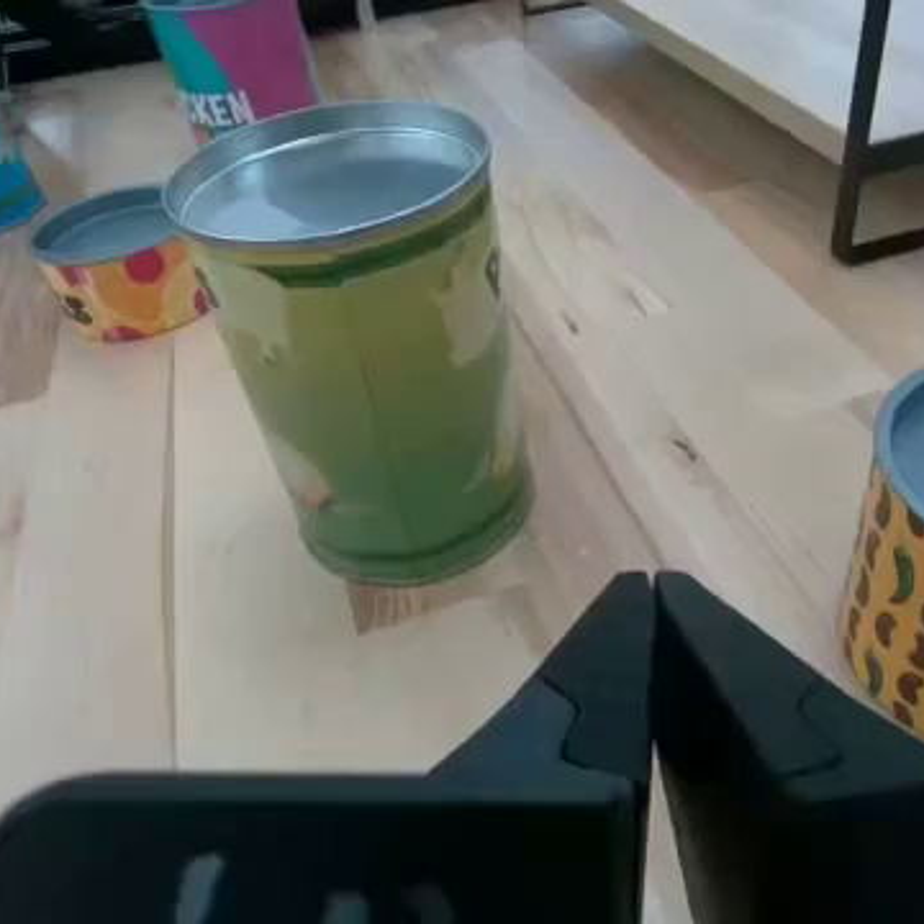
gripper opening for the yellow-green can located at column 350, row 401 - 6 centimetres
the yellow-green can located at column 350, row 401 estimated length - 12 centimetres
